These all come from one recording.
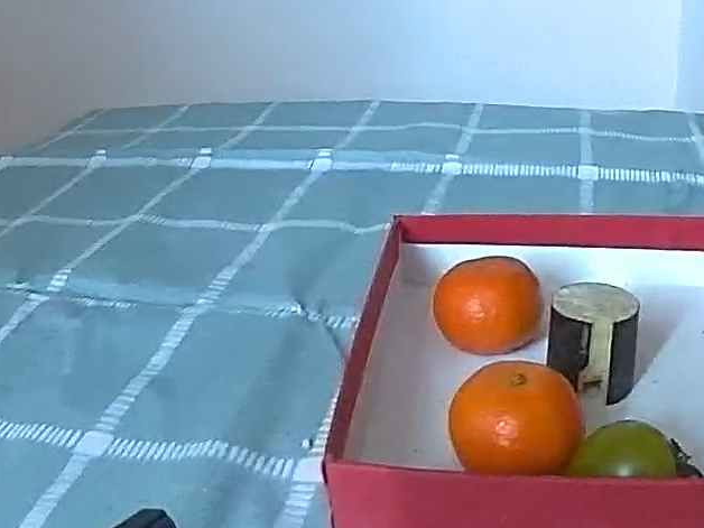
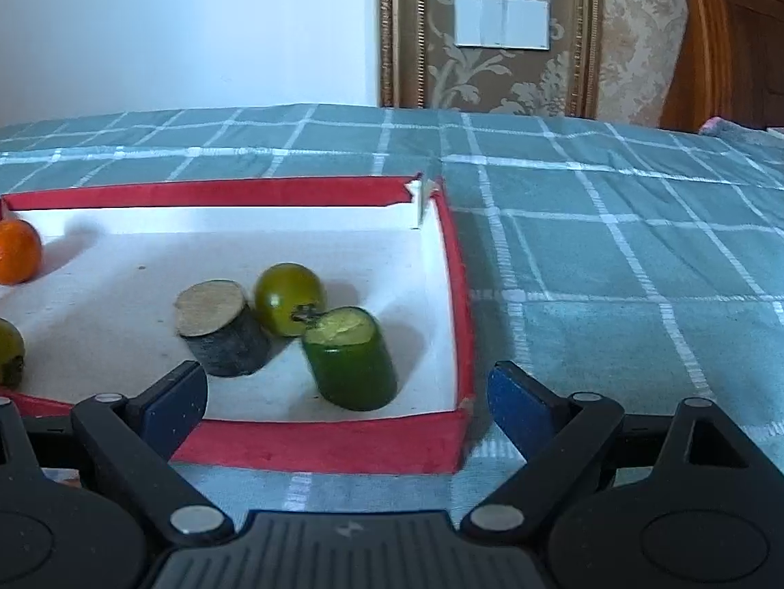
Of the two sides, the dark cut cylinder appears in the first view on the right.
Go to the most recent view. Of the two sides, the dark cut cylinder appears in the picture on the left.
